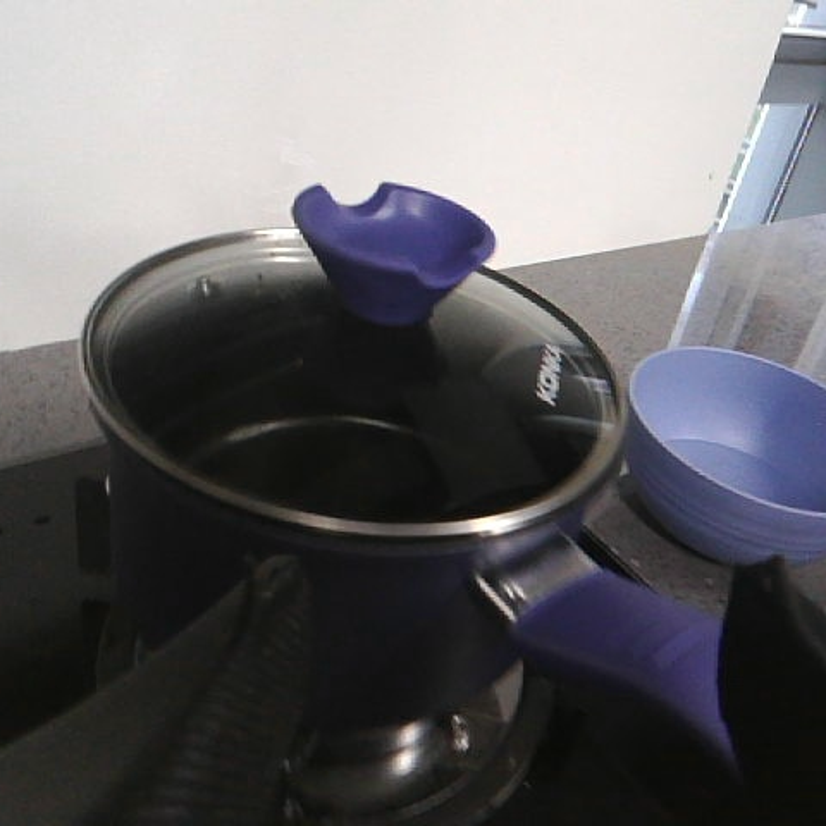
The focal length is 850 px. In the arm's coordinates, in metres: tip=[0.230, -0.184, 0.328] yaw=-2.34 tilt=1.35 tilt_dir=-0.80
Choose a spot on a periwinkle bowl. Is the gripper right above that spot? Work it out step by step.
Periwinkle bowl: pixel (758, 465)
Where the gripper would land: below the picture
Offset right in the picture ≈ 0.186 m
Offset up in the picture ≈ 0.323 m
Picture right, in the arm's axes = (cos(yaw), sin(yaw)) = (cos(-2.34), sin(-2.34)) = (-0.696, -0.718)
Picture up, in the arm's axes = (-sin(yaw), cos(yaw)) = (0.718, -0.696)
Move = offset right * picture right + offset up * picture up = 0.186 * (-0.696, -0.718) + 0.323 * (0.718, -0.696) = (0.102, -0.358) m
Goal = tip + move = (0.230, -0.184) + (0.102, -0.358) = (0.332, -0.542) m
Distance to move = sqrt(0.102^2 + (-0.358)^2) = 0.372 m
Lined up (within 0.02 m)? 0.372 >= 0.02, so no
